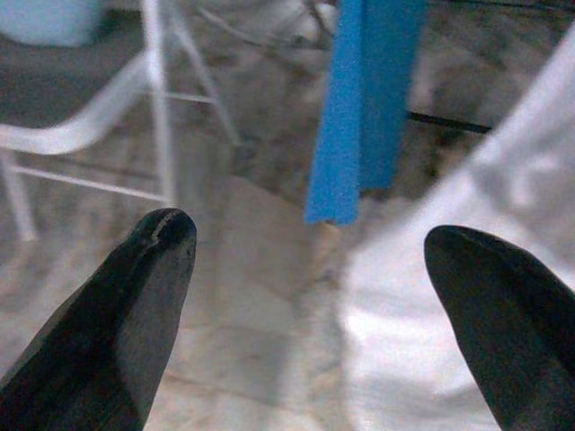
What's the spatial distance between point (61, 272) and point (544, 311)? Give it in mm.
965
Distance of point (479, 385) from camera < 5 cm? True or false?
False
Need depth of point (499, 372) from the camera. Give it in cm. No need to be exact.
7
